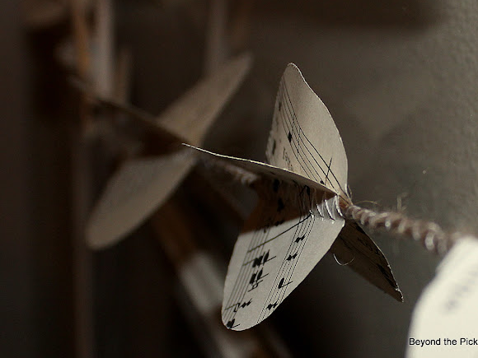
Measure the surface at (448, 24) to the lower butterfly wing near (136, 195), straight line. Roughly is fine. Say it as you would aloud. Ten centimetres.
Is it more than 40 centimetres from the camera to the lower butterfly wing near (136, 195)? No.
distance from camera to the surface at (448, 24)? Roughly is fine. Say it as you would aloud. Eighteen centimetres.
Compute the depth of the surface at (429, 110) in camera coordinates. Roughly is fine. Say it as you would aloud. Eighteen centimetres.
